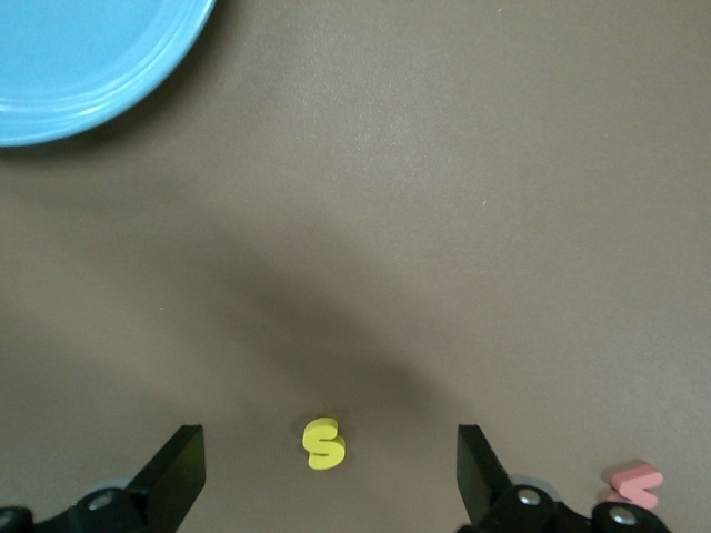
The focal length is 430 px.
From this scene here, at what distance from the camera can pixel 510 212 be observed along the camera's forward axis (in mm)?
212

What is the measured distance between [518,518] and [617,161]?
0.601 feet

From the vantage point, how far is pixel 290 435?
0.741ft

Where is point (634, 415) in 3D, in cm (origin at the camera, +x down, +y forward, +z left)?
(8.0, 23.6, -15.3)

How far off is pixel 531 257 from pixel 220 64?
0.568ft

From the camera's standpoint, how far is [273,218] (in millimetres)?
205

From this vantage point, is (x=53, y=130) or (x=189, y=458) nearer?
(x=189, y=458)

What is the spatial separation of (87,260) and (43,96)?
73mm

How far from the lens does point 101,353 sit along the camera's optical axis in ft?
0.70

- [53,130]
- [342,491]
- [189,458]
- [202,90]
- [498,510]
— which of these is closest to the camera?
[498,510]

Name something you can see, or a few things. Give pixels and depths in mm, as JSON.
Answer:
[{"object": "blue plate", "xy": [78, 67], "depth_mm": 182}]

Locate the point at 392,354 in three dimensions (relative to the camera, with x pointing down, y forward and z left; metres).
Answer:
(0.043, 0.221, -0.017)

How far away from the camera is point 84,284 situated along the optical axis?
0.674 feet

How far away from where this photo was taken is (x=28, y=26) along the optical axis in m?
0.18

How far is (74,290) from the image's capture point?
0.21 meters

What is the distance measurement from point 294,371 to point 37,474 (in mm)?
145

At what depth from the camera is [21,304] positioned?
20.5cm

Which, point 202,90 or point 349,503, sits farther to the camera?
point 349,503
